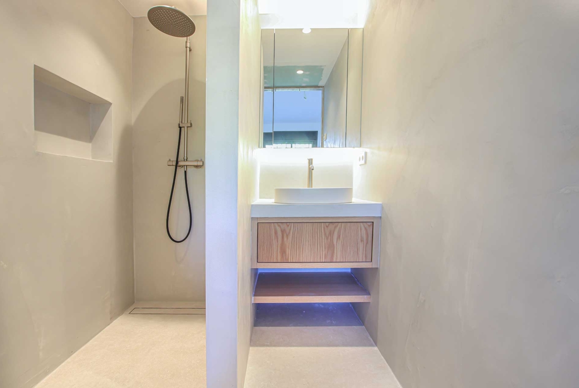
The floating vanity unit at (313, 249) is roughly 0.74 m across.
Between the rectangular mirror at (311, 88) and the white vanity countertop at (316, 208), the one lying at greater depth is the rectangular mirror.
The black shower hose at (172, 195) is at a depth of 1.99 m.
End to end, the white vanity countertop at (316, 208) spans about 0.74 m.
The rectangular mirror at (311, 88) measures 0.72 m across.
